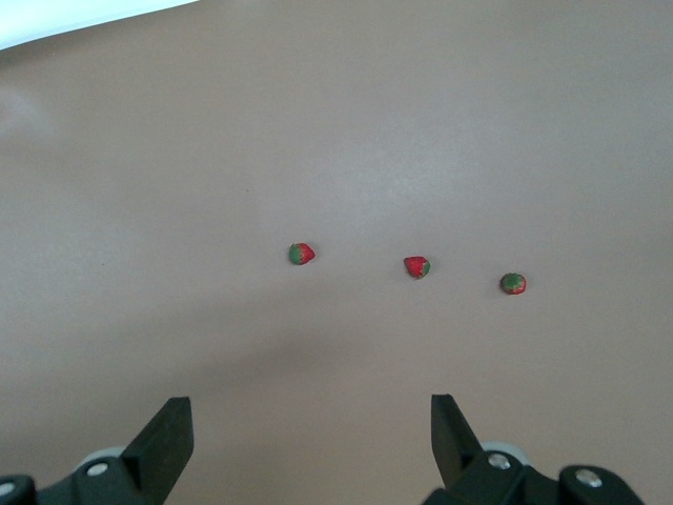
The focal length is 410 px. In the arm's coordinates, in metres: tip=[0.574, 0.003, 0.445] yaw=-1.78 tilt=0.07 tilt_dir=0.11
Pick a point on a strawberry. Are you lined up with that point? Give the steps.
Strawberry: pixel (302, 253)
Spot straight below the gripper: (335, 278)
Gap right in the image ≈ -0.048 m
Gap up in the image ≈ 0.040 m
Image right, in the arm's axes = (cos(yaw), sin(yaw)) = (cos(-1.78), sin(-1.78)) = (-0.208, -0.978)
Image up, in the arm's axes = (-sin(yaw), cos(yaw)) = (0.978, -0.208)
Move = gap right · image right + gap up · image up = -0.048 · (-0.208, -0.978) + 0.040 · (0.978, -0.208) = (0.049, 0.039) m
Goal = tip + move = (0.574, 0.003) + (0.049, 0.039) = (0.623, 0.042) m
Distance to move = √(0.049² + 0.039²) = 0.063 m
Lined up (within 0.02 m)? 0.063 ≥ 0.02, so no
